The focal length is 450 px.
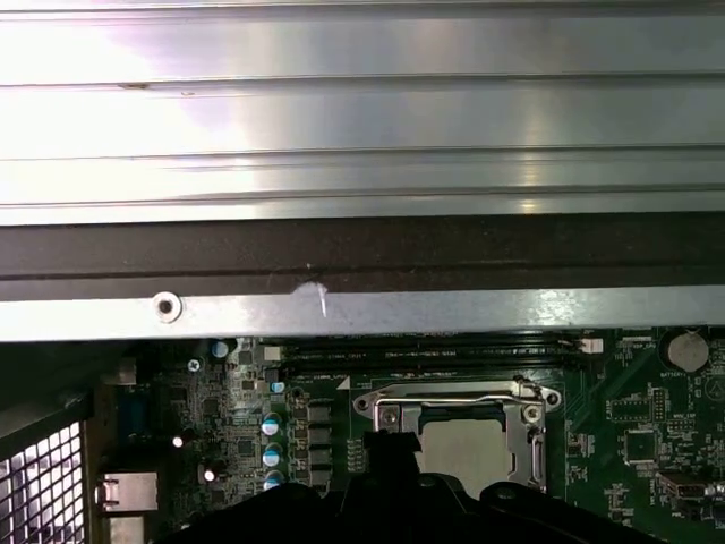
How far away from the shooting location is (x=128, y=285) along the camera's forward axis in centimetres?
7.0

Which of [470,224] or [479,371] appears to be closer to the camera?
[470,224]

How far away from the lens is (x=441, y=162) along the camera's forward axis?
0.801ft

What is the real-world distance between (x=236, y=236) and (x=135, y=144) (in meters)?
0.212

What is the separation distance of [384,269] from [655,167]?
0.790ft

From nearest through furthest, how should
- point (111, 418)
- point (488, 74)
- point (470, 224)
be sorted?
point (470, 224)
point (111, 418)
point (488, 74)

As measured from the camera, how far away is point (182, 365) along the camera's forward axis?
0.219 metres

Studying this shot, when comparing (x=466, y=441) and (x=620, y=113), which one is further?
(x=620, y=113)

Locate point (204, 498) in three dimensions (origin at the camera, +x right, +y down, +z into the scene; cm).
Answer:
(-7.8, 10.9, 22.0)

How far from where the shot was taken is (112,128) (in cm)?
24.1

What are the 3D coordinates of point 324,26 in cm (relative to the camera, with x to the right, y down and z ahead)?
(-2.1, -13.6, 24.2)

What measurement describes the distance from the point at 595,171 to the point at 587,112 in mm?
33

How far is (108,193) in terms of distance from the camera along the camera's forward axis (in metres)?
0.243

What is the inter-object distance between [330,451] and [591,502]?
135mm

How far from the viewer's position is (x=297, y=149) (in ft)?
0.798

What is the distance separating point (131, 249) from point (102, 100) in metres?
0.221

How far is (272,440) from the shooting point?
219mm

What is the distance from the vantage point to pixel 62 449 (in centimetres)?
17.0

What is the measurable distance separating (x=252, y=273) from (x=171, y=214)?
198mm

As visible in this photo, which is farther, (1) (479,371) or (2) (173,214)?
(2) (173,214)

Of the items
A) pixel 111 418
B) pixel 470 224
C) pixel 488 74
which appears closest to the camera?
pixel 470 224

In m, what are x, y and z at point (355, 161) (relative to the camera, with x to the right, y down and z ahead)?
(-0.004, -0.063, 0.244)

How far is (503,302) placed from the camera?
0.071 metres
